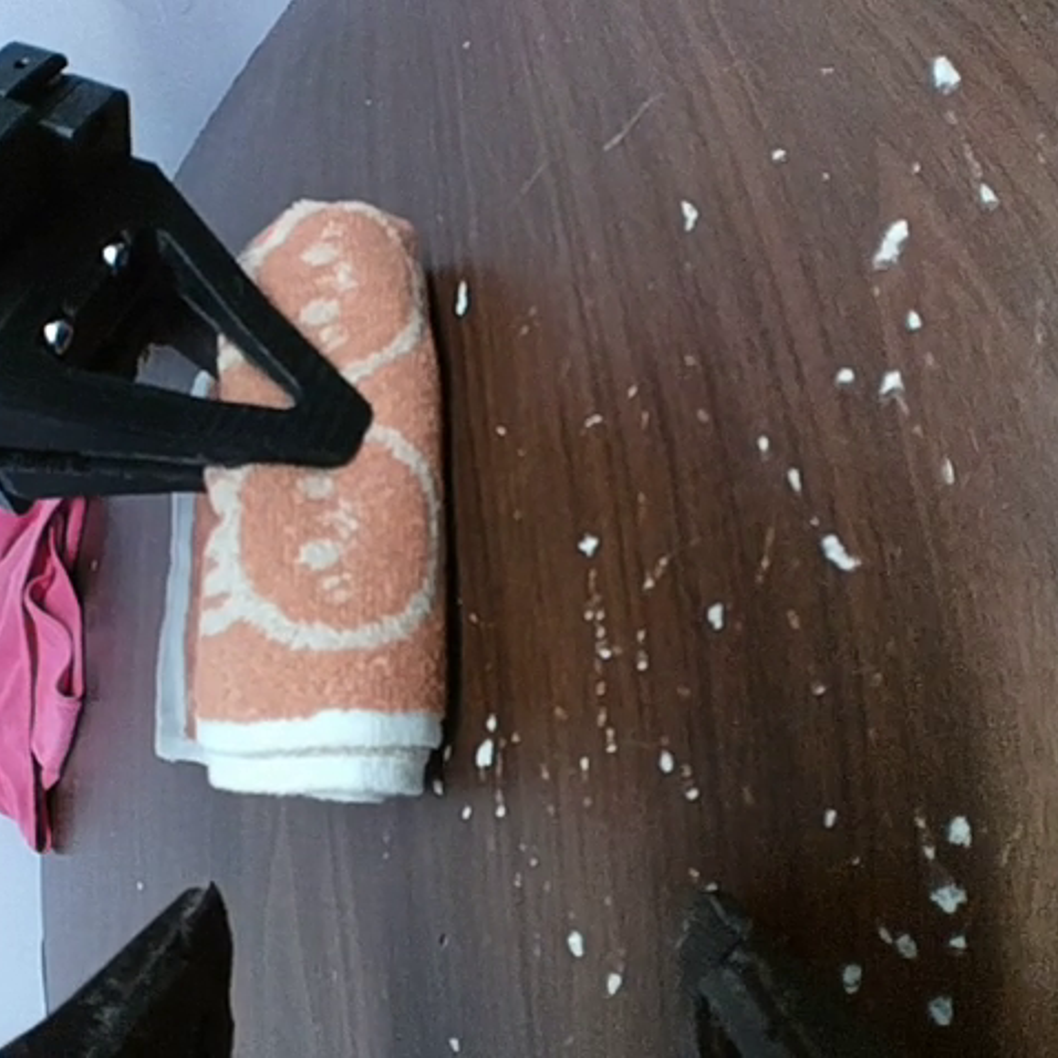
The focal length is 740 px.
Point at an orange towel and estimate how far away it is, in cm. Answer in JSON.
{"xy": [306, 647], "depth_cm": 13.1}
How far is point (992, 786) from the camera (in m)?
0.07
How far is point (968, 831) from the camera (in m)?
0.07
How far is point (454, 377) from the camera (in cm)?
16.8
